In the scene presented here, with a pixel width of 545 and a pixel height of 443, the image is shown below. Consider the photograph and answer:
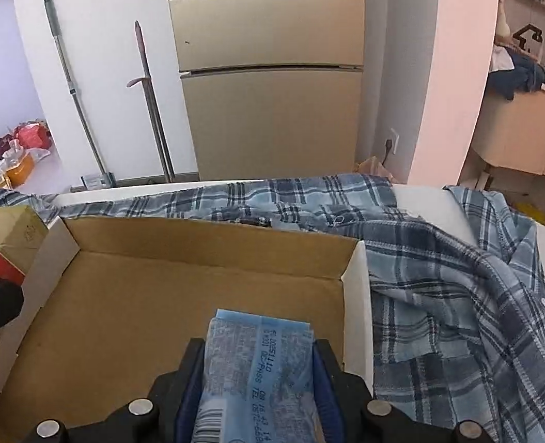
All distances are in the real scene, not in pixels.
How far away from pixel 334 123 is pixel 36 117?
3.076m

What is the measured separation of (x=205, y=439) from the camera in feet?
0.213

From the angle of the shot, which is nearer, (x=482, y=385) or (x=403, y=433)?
(x=403, y=433)

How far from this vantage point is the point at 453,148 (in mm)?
1054

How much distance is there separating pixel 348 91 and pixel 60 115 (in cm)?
142.1

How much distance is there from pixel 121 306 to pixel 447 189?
35.1 centimetres

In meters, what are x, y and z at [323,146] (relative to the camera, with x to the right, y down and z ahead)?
(0.163, -0.240, 0.986)

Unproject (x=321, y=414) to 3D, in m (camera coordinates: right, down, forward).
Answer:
(0.015, 0.055, 0.079)

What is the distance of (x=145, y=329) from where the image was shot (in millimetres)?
191

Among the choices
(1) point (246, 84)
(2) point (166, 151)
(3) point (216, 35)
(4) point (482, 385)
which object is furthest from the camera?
(2) point (166, 151)

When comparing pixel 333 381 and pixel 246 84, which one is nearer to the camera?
pixel 333 381

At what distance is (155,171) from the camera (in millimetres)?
1632

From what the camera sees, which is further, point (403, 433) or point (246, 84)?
point (246, 84)

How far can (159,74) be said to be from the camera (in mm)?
1279

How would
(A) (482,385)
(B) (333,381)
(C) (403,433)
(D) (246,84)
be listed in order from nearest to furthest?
1. (C) (403,433)
2. (B) (333,381)
3. (A) (482,385)
4. (D) (246,84)

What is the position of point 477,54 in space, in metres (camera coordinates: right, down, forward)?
(0.692, -0.592, 0.802)

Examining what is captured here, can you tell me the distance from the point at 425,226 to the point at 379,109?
1353 millimetres

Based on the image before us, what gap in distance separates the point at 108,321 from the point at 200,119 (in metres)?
0.829

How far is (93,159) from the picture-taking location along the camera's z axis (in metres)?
1.538

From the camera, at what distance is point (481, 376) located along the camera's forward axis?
150 mm

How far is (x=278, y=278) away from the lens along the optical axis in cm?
22.4

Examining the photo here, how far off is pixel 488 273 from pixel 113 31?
154.9cm

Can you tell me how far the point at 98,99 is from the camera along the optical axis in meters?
1.325
